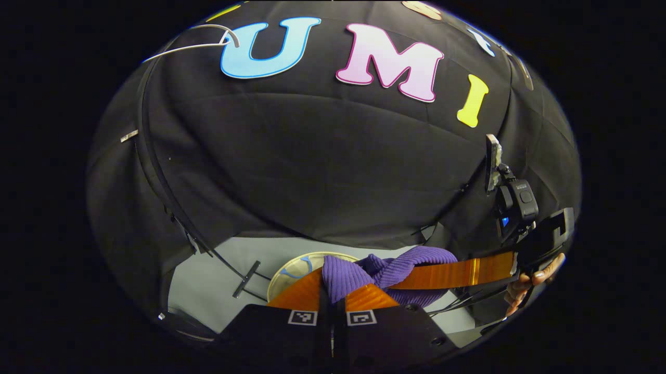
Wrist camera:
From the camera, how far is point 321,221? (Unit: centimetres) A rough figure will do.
89 cm
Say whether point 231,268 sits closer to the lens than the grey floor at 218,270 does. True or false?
true
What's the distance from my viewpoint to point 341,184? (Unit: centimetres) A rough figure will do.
69 cm
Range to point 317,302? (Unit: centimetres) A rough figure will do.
9 cm
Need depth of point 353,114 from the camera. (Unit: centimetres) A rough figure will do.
48 cm
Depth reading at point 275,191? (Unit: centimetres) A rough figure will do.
72 cm
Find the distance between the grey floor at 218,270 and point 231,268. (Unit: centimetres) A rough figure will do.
41 cm
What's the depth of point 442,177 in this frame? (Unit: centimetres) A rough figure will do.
65 cm
